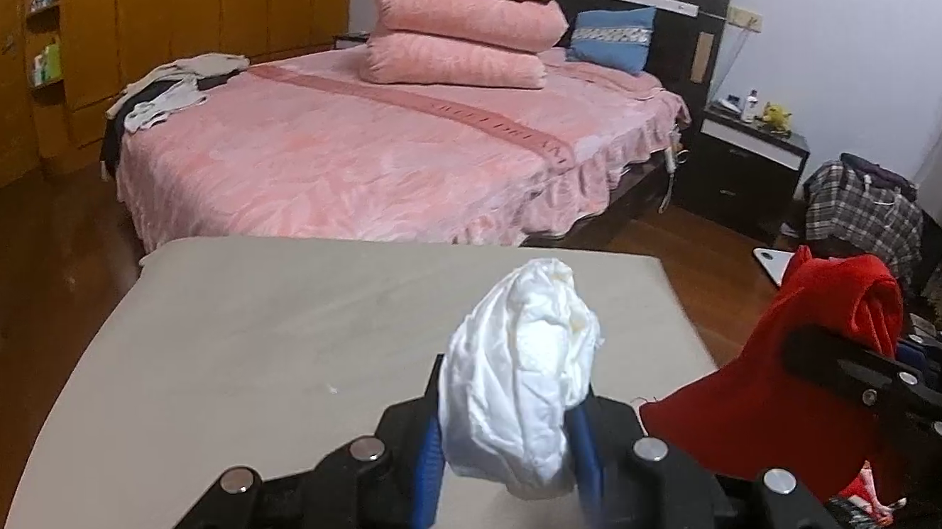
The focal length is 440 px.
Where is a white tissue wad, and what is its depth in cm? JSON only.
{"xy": [519, 359], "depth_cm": 8.9}
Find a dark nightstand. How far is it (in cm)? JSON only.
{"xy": [740, 176], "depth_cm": 166.3}
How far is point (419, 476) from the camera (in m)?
0.075
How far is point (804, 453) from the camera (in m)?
0.125
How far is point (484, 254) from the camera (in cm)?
46.0
